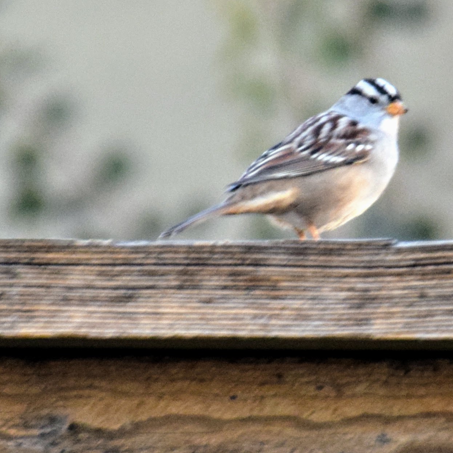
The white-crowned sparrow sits 1.3 m from the camera.
